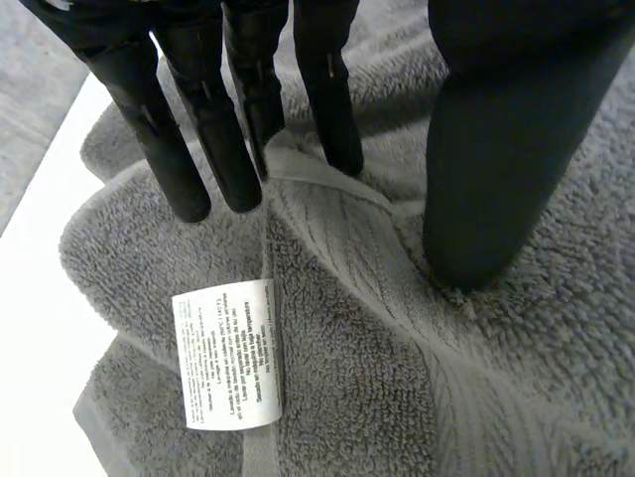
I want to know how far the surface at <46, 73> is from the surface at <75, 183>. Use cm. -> That's roughly 20.0 cm.
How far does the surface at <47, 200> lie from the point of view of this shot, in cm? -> Looks like 48.6 cm.
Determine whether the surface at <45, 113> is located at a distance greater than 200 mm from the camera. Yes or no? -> yes
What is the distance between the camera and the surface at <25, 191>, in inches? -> About 20.8 in.
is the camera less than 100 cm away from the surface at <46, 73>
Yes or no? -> yes
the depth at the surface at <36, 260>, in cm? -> Estimated at 43.7 cm.
